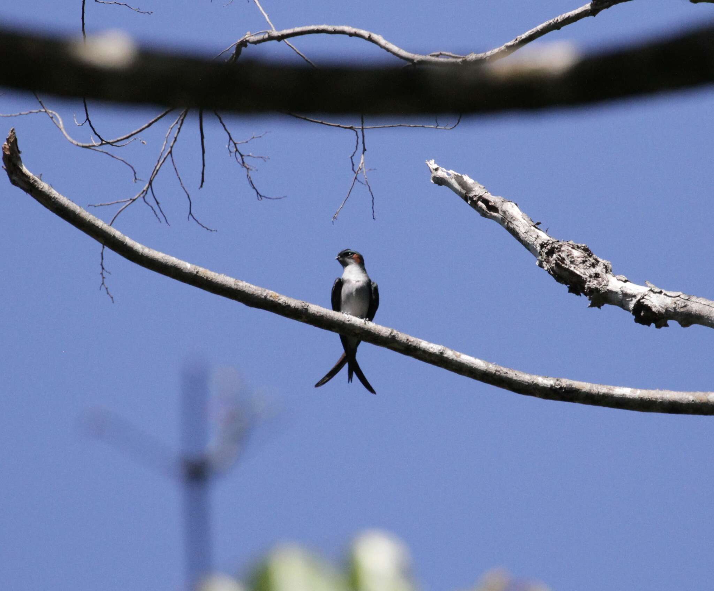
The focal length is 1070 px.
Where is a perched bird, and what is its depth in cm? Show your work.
Pixel: (352, 304)
Opposite edges: (348, 381), (356, 252)
Size in pixels = √((356 − 348)² + (381 − 252)²) = 129 px
Real size ≈ 17.0 cm
Distance from the camera = focal length × real size ÷ size in pixels = 1070 × 17.0 ÷ 129 = 141.0 cm
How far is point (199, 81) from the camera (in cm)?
60.8
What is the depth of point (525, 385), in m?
0.89
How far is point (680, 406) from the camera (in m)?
0.88
